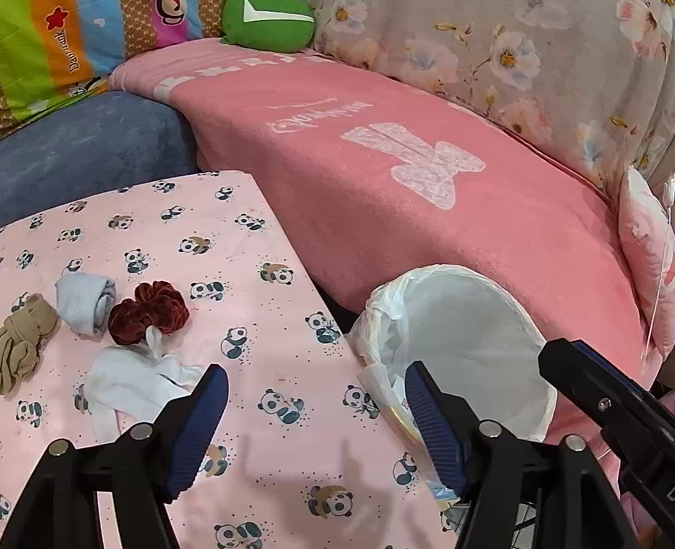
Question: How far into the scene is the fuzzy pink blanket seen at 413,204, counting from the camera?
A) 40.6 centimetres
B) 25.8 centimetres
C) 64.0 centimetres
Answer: A

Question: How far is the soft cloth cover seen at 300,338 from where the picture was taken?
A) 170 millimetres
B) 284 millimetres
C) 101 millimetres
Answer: B

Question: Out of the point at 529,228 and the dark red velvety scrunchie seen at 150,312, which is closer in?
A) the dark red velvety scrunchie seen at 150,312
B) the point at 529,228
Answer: A

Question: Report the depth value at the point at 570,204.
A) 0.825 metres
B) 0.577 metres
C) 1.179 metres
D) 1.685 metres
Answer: B

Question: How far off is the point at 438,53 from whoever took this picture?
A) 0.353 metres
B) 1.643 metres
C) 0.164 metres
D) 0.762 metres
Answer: D

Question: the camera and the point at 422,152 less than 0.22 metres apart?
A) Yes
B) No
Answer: B

